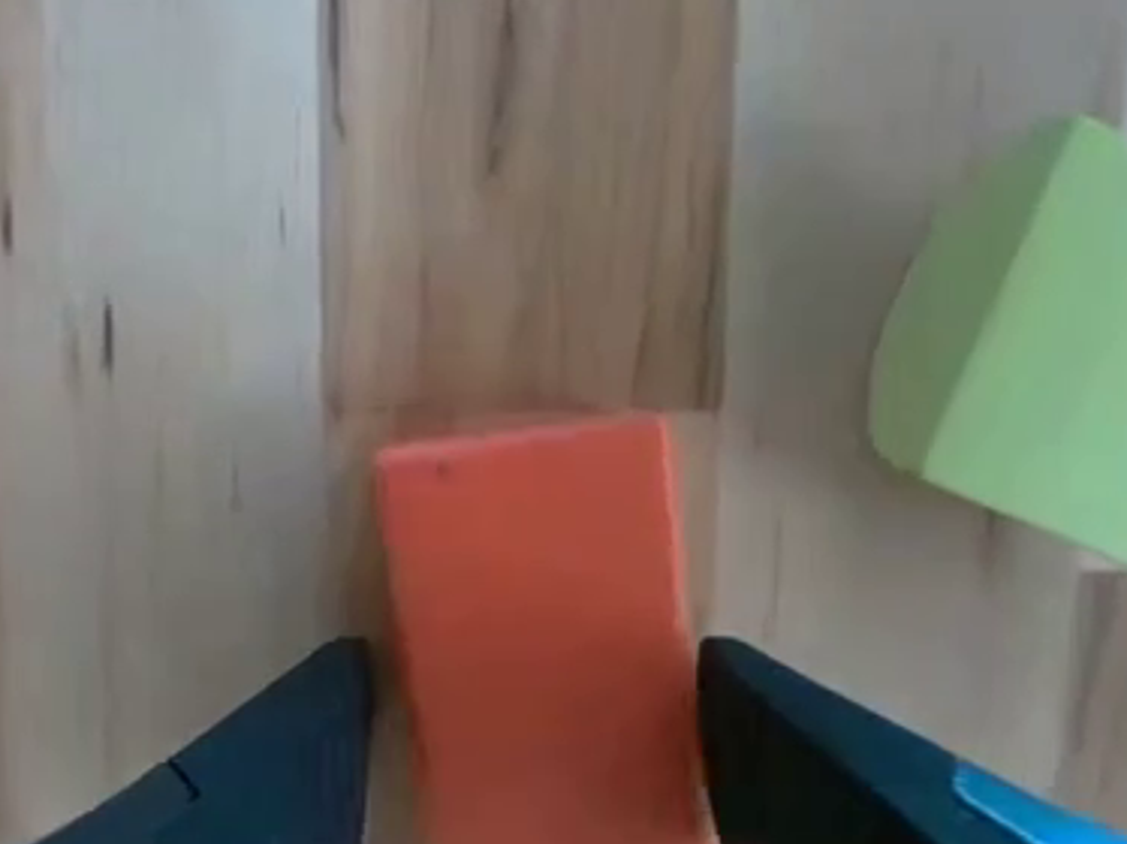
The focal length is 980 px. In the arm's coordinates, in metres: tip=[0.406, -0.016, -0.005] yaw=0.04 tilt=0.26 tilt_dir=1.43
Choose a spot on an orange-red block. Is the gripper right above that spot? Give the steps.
Orange-red block: at (528, 513)
Where the gripper would land: (545, 681)
Offset right in the image ~ -0.003 m
Offset up in the image ~ 0.020 m
Image right, in the arm's axes = (cos(yaw), sin(yaw)) = (cos(0.04), sin(0.04)) = (0.999, 0.040)
Image up, in the arm's axes = (-sin(yaw), cos(yaw)) = (-0.040, 0.999)
Move = offset right * image right + offset up * image up = -0.003 * (0.999, 0.040) + 0.020 * (-0.040, 0.999) = (-0.004, 0.020) m
Target = tip + move = (0.406, -0.016) + (-0.004, 0.020) = (0.402, 0.004) m
Distance to move = sqrt((-0.004)**2 + 0.020**2) = 0.02040 m
Lined up (within 0.02 m)? 0.02040 >= 0.02, so no
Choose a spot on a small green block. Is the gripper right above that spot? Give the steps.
Small green block: at (1104, 272)
Where the gripper would land: (545, 681)
Offset right in the image ~ 0.050 m
Offset up in the image ~ 0.043 m
Image right, in the arm's axes = (cos(yaw), sin(yaw)) = (cos(0.04), sin(0.04)) = (0.999, 0.040)
Image up, in the arm's axes = (-sin(yaw), cos(yaw)) = (-0.040, 0.999)
Move = offset right * image right + offset up * image up = 0.050 * (0.999, 0.040) + 0.043 * (-0.040, 0.999) = (0.048, 0.045) m
Target = tip + move = (0.406, -0.016) + (0.048, 0.045) = (0.454, 0.029) m
Distance to move = sqrt(0.048**2 + 0.045**2) = 0.066 m
Lined up (within 0.02 m)? 0.066 >= 0.02, so no
